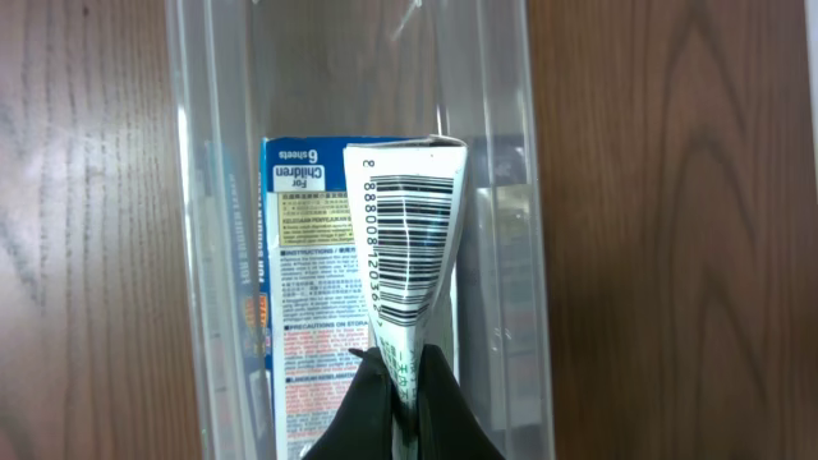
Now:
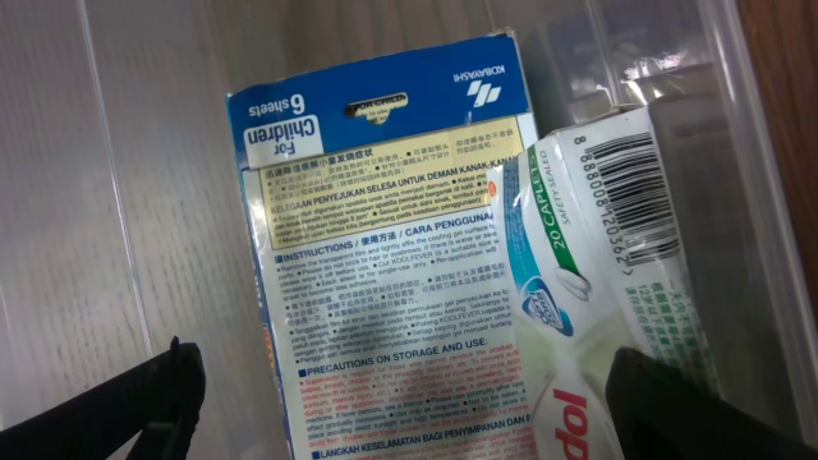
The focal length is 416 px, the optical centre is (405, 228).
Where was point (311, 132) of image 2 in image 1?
[318, 176]
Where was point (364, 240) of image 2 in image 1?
[341, 249]
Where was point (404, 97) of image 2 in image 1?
hidden
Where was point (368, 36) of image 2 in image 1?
[355, 109]
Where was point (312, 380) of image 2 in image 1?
[292, 332]
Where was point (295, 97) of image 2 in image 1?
[312, 151]
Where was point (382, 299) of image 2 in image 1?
[346, 287]
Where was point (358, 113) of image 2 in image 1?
hidden
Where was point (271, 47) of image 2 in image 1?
[286, 100]
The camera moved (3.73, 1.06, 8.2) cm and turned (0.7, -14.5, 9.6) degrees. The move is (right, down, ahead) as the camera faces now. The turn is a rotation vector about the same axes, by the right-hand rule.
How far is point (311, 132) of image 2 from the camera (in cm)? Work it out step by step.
In image 1: (318, 176)
Lens distortion: small
Without the rotation = (318, 176) rotated by (-0.7, 14.5, -9.6) degrees = (417, 188)
Shift in x = 417 - 311 = 106 px
Pixels from centre = 417 - 405 = 12 px
Depth = (focal length * move right - pixels from centre * move ahead) / shift = (416 * 3.73 - 12 * 8.2) / 106 = (1551.68 - 98.4) / 106 = 1453.28 / 106 = 13.7 cm
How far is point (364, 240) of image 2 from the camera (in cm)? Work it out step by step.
In image 1: (341, 249)
Lens distortion: small
Without the rotation = (341, 249) rotated by (-0.7, 14.5, -9.6) degrees = (451, 255)
Shift in x = 451 - 364 = 87 px
Pixels from centre = 451 - 405 = 46 px
Depth = (focal length * move right - pixels from centre * move ahead) / shift = (416 * 3.73 - 46 * 8.2) / 87 = (1551.68 - 377.2) / 87 = 1174.48 / 87 = 13.5 cm
